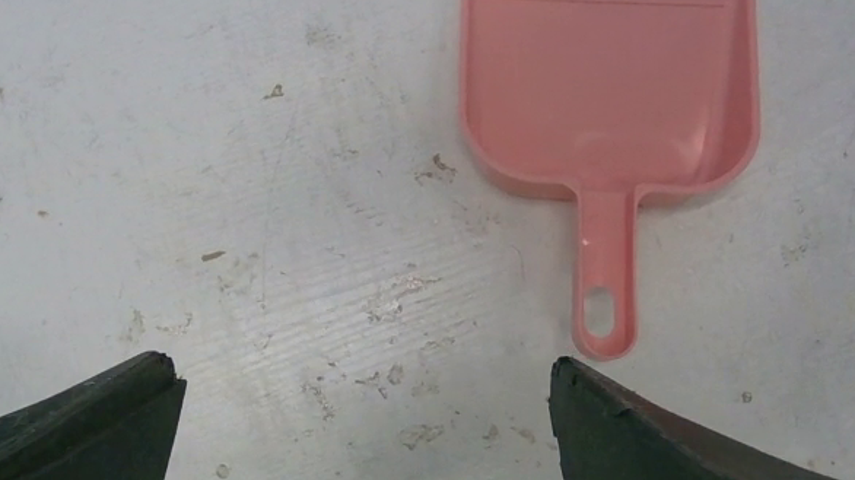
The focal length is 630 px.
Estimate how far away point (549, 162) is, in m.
0.321
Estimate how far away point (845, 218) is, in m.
0.308
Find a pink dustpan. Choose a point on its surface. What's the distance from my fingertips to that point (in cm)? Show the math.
Where the fingertips would meet: pixel (359, 367), depth ≈ 14.9 cm
Pink dustpan: pixel (610, 83), depth ≈ 32.2 cm
Ahead = object depth − fingertip depth = 32.2 − 14.9 = 17.3 cm
Right of the fingertips ≈ 12.3 cm
Down from the fingertips ≈ -12.5 cm
Distance = √(ahead² + right² + down²) = √(17.3² + 12.3² + (-12.5)²) = 24.6 cm
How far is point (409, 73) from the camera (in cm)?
33.0
